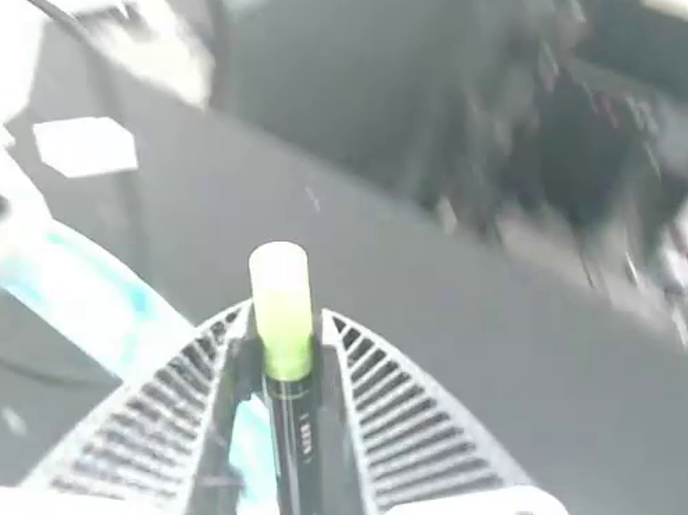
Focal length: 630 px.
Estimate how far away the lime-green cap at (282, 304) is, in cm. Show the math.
Physical size ≈ 2.8 cm
Endpoints: (276, 242), (290, 380)
Size in pixels = √((290 - 276)² + (380 - 242)²) = 139 px
Depth = focal length · physical size / size in pixels = 630 · 2.8 / 139 = 12.7 cm
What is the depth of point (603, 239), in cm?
159.7
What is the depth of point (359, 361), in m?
0.108
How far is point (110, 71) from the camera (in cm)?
72.2
